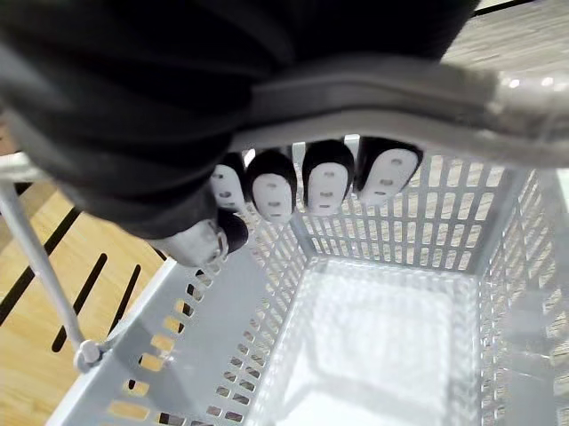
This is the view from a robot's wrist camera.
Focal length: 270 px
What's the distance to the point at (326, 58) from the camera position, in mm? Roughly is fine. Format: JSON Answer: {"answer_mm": 55}
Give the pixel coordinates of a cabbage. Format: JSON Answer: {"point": null}
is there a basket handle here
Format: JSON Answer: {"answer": true}
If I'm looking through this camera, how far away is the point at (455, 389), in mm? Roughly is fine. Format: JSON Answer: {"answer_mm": 254}
